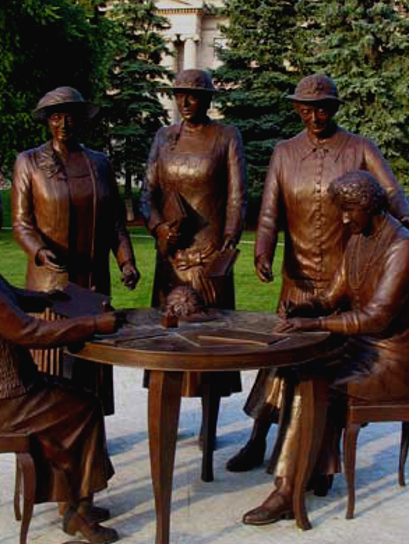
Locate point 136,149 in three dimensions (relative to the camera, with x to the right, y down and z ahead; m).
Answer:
(-2.57, -4.59, 32.54)

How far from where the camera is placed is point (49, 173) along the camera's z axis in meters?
5.18

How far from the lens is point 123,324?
4504 millimetres

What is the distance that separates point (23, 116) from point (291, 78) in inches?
490

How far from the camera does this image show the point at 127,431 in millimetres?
6272

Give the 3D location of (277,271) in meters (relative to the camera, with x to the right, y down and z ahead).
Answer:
(1.38, -0.01, 16.51)

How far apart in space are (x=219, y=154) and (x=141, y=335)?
1804 mm

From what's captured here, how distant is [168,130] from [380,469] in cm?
259

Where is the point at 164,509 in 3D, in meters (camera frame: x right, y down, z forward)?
(-0.19, 1.12, 4.08)

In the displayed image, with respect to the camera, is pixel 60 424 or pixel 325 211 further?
pixel 325 211

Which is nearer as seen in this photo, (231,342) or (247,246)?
(231,342)

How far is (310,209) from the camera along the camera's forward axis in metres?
5.32

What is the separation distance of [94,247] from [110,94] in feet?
95.3

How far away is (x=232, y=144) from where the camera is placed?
561 cm

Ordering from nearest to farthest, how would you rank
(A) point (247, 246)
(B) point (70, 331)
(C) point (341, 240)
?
(B) point (70, 331)
(C) point (341, 240)
(A) point (247, 246)

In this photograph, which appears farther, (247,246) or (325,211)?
(247,246)

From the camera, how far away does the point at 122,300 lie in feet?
40.2

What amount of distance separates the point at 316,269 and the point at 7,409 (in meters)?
2.19

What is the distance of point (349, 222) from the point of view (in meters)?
4.56

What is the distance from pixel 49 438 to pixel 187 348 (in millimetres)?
807

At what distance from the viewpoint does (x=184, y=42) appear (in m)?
56.5

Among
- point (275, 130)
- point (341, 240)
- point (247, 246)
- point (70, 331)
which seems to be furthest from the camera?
point (275, 130)

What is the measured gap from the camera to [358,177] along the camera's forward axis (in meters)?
4.48
